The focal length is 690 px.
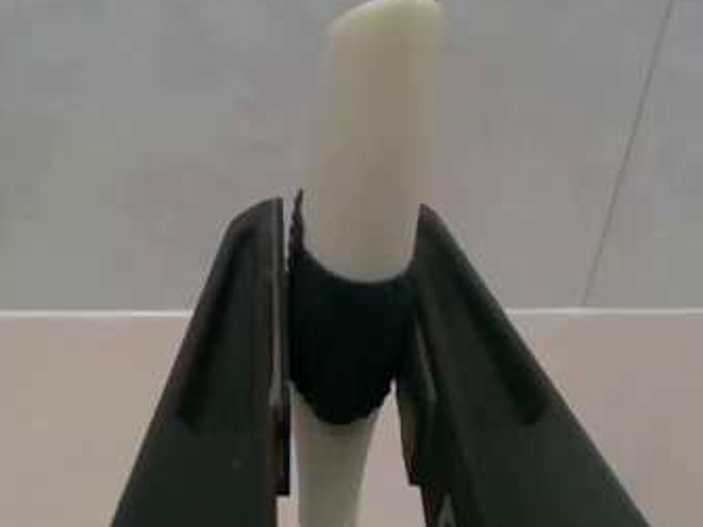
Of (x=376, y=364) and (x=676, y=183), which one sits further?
(x=676, y=183)

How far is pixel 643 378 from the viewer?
571 mm

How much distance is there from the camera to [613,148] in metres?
0.56

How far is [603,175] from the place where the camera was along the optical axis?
0.57 m

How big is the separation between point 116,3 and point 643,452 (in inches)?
18.97

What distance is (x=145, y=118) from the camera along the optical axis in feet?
1.63

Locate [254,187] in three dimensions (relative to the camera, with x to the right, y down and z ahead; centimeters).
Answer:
(-7.8, -6.0, 54.0)

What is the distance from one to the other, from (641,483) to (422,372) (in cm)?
45.3

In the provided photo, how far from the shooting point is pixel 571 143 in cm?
55.5

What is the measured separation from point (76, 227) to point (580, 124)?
0.41m

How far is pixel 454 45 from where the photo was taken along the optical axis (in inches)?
19.57

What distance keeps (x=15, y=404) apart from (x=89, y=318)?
0.11 metres

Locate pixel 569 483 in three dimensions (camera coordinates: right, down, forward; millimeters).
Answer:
(21, 21, 68)

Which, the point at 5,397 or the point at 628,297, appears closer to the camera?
the point at 5,397

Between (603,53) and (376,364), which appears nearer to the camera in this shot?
(376,364)

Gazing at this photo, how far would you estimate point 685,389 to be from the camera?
567mm

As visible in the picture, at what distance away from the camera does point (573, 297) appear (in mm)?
642

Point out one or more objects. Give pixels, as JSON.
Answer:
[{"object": "cream-white utensil handle", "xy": [372, 99]}]
